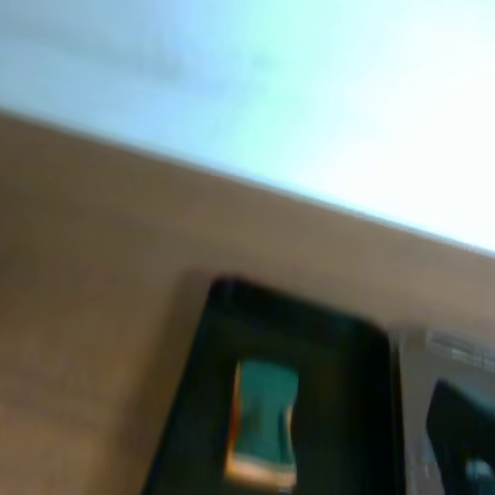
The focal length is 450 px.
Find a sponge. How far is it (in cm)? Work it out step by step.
Pixel: (260, 459)
Opposite edges: (229, 421), (290, 427)
Size in the image = sqrt((290 - 229)^2 + (427 - 421)^2) = 61 px
Actual size ≈ 5.1 cm
Depth = focal length * actual size / size in the image = 450 * 5.1 / 61 = 37.6 cm
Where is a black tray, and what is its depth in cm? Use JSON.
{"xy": [263, 325], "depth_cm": 47.8}
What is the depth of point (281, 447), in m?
0.362
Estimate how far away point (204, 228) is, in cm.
57.3
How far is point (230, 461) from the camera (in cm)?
35.0
